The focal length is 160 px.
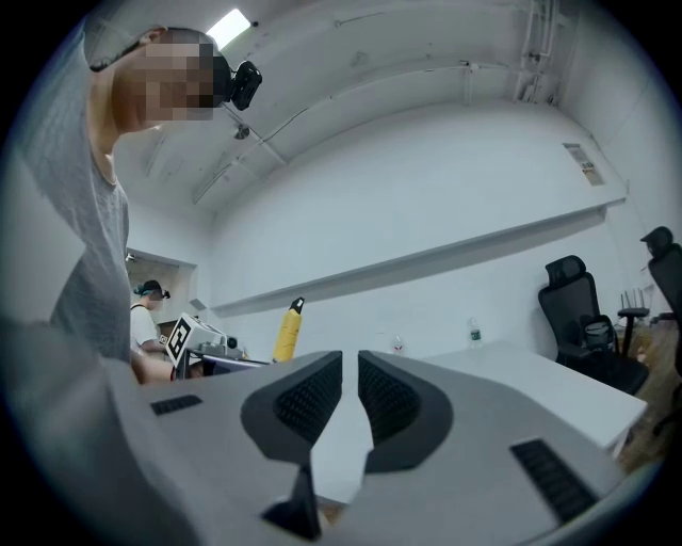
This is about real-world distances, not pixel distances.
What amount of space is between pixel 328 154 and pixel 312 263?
1.187 metres

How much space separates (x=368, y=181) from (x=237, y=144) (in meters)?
1.765

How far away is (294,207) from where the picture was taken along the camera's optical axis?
1.488 metres

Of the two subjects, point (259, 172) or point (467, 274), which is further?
point (259, 172)

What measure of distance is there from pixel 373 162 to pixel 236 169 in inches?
67.56

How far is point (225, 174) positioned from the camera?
1.648 m

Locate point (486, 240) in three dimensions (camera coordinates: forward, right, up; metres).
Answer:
(0.959, 1.065, 0.229)

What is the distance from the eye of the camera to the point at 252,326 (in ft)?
5.296

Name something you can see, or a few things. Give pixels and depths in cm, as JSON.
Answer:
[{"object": "knife", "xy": [285, 331], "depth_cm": 17.1}]

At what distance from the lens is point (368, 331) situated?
1.168 metres

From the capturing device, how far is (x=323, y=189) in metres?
1.394

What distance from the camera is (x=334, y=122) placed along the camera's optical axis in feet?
4.486

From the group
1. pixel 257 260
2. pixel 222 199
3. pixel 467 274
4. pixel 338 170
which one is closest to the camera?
pixel 467 274

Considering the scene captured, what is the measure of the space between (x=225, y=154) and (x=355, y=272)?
2272mm

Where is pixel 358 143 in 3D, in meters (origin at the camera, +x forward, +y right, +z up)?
(1.358, 0.149, 1.274)

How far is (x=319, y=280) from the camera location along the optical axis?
1.275 m

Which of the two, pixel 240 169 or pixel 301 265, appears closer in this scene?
pixel 301 265

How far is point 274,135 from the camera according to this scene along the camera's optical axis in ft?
4.551
